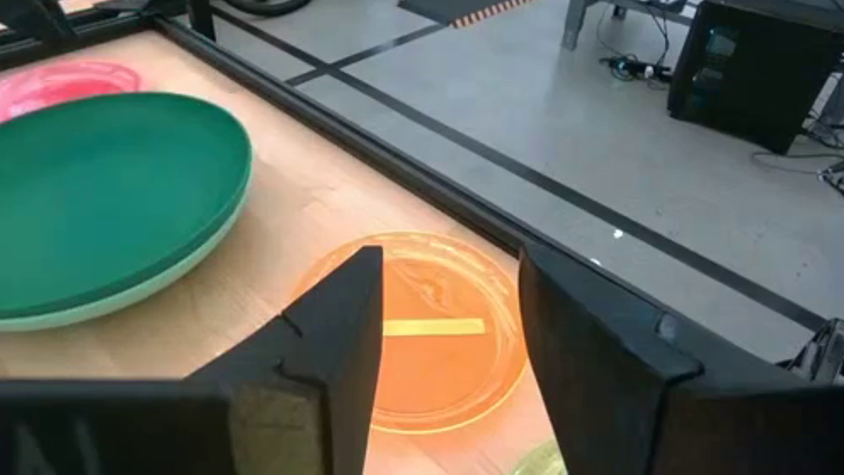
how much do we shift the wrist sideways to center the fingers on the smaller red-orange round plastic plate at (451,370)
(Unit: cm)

Right by 2.4 centimetres.

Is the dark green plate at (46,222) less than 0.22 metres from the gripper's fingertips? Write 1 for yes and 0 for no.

0

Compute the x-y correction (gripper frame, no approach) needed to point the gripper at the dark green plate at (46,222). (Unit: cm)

Left by 27.3 centimetres, then down by 12.5 centimetres.

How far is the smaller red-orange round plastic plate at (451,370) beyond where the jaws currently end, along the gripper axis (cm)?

Approximately 17.7 centimetres.

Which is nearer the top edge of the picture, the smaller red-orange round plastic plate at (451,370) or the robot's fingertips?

The robot's fingertips.

